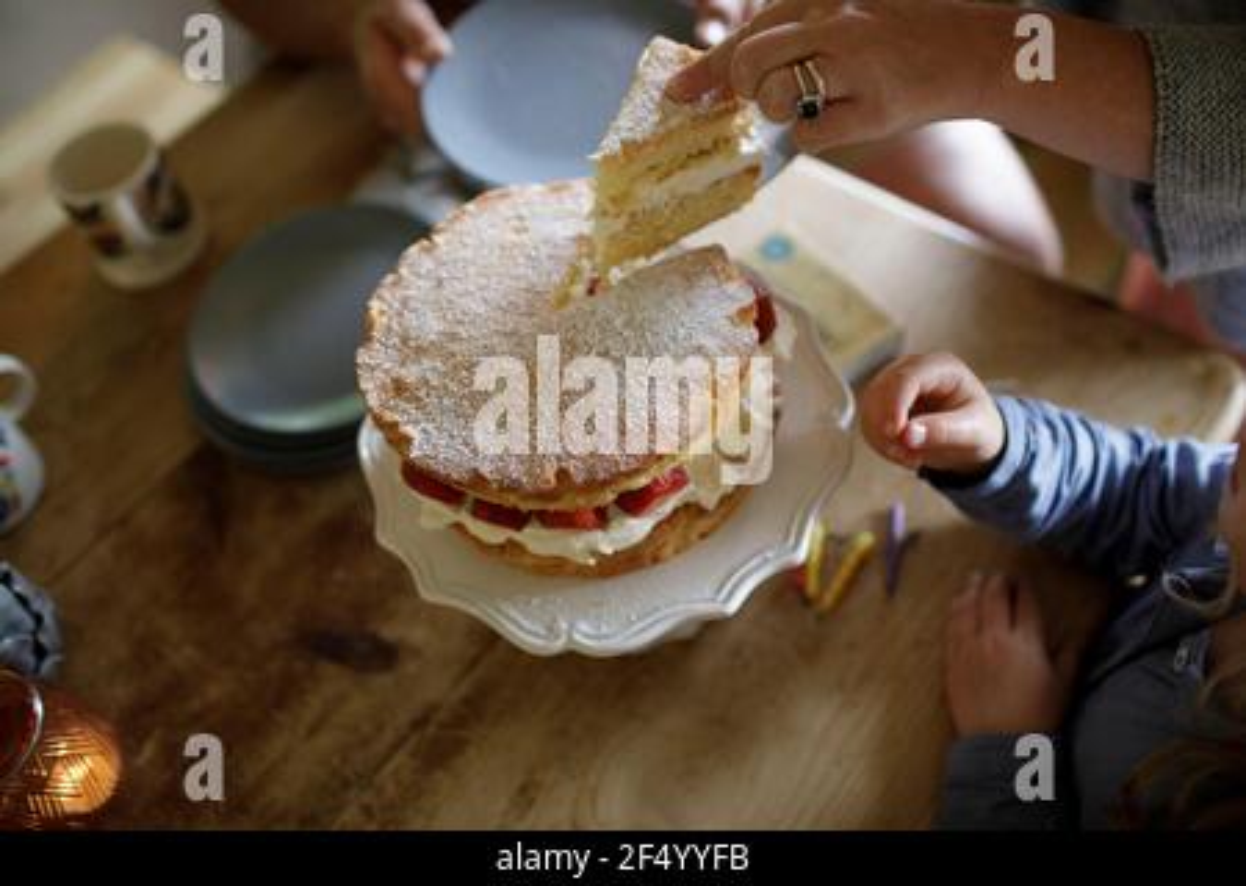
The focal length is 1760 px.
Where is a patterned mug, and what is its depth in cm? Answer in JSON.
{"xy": [128, 206], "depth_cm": 105.9}
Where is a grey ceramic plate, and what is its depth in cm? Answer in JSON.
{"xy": [294, 319], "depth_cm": 104.8}
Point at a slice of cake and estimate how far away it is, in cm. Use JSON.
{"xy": [668, 164], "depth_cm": 89.2}
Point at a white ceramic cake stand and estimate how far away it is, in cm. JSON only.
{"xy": [665, 582], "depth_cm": 87.7}
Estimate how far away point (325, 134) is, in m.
1.174
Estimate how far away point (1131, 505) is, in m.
0.911
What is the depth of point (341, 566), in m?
0.970
